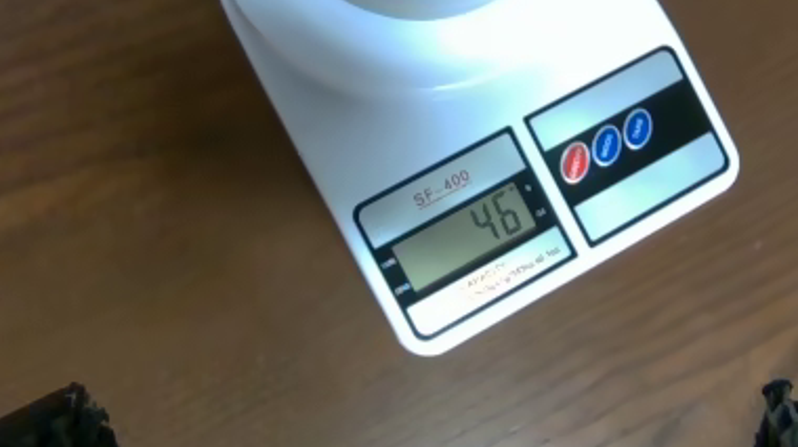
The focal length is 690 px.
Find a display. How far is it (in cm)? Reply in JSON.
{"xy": [490, 221], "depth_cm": 25.4}
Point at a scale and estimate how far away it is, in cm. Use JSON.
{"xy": [505, 126], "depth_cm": 25.7}
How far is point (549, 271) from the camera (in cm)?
25.5
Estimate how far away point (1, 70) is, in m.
0.266
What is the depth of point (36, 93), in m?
0.266
